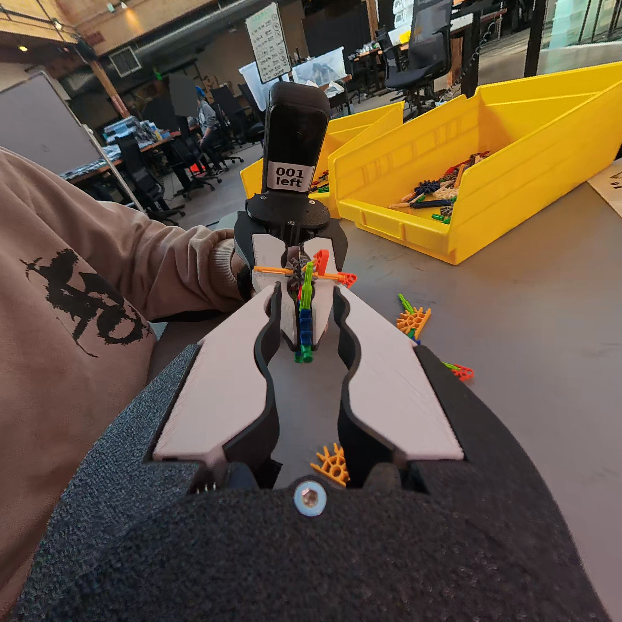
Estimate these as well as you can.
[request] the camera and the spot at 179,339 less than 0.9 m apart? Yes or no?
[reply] yes
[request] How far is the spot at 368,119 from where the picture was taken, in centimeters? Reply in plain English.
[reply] In camera coordinates, the spot at 368,119 has a depth of 61.5 cm.
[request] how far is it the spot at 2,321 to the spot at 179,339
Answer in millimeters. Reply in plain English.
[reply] The spot at 179,339 lies at a distance from the spot at 2,321 of about 163 mm.
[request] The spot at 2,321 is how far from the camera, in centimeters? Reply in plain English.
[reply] The range from the camera to the spot at 2,321 is 23.6 cm.
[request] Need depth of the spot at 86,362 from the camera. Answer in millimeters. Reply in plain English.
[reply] From where the picture was taken, the spot at 86,362 is about 278 mm away.
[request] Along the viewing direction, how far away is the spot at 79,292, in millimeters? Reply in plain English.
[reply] Seen from the camera, the spot at 79,292 lies at a depth of 311 mm.
